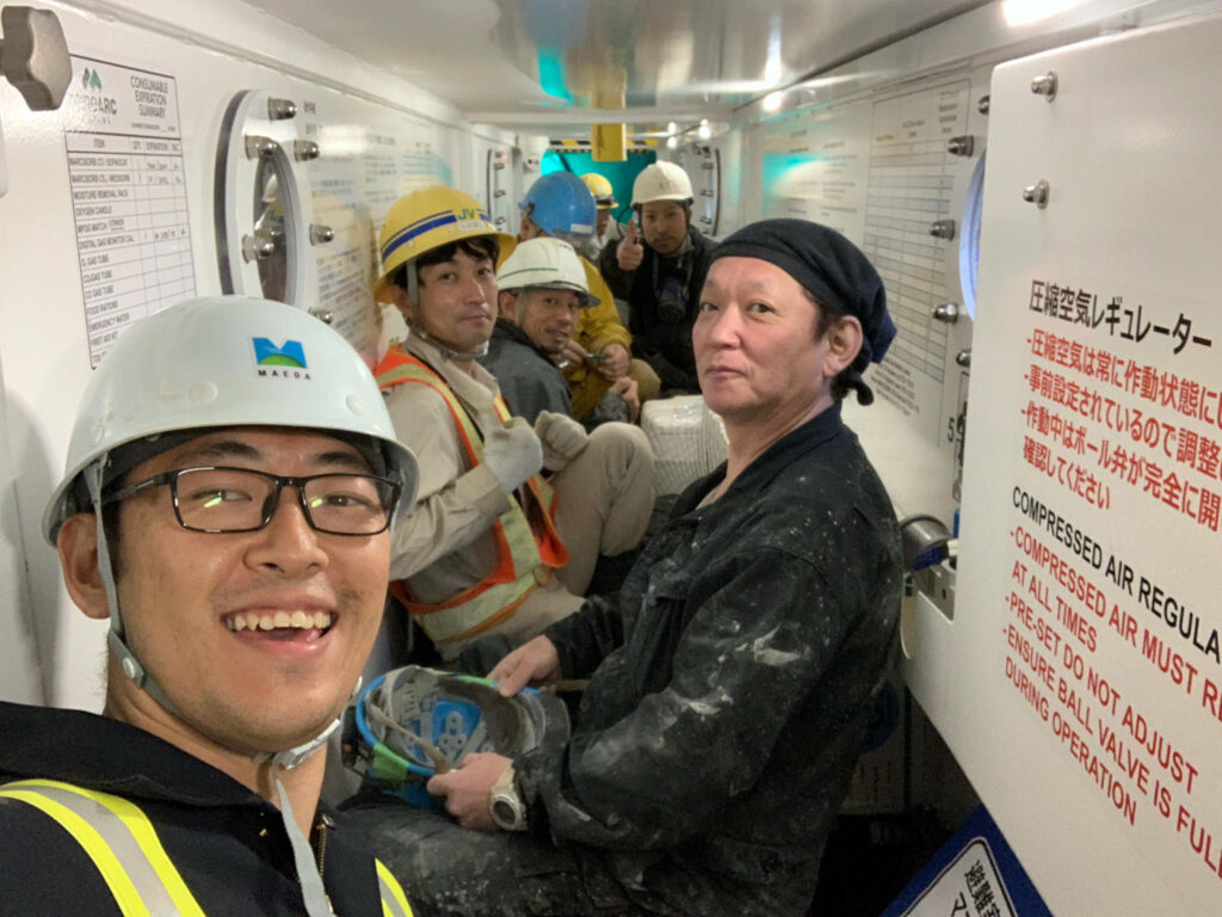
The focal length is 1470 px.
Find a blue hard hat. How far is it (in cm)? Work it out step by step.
Location: (439, 726)
Opposite edges: (344, 742), (566, 709)
Apparent size = √((566 − 344)² + (742 − 709)²) = 224 px
Physical size ≈ 24.2 cm
Distance from the camera = focal length × physical size ÷ apparent size = 1470 × 24.2 ÷ 224 = 158.8 cm
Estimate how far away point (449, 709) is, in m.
1.612
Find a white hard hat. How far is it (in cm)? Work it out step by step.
Location: (226, 388)
Opposite edges: (84, 399), (369, 373)
Apparent size = √((369 − 84)² + (399 − 373)²) = 286 px
Physical size ≈ 20.2 cm
Distance from the camera = focal length × physical size ÷ apparent size = 1470 × 20.2 ÷ 286 = 103.8 cm
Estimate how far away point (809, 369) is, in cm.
142.4
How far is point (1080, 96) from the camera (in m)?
1.061
